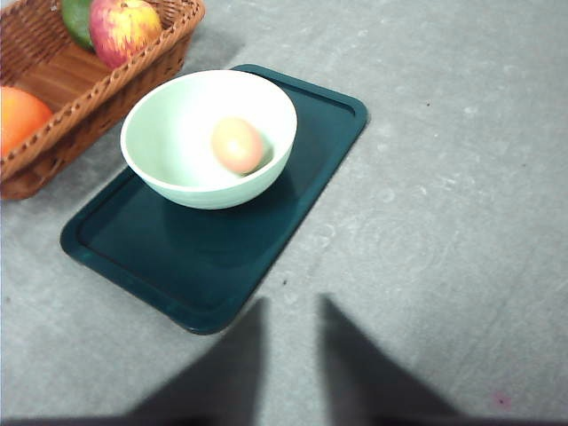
Query: The egg located at (235, 141) — how wide is it in reality in millimeters?
Result: 44 mm.
Query: the depth at the tray located at (193, 262) in millimeters?
Result: 306 mm.
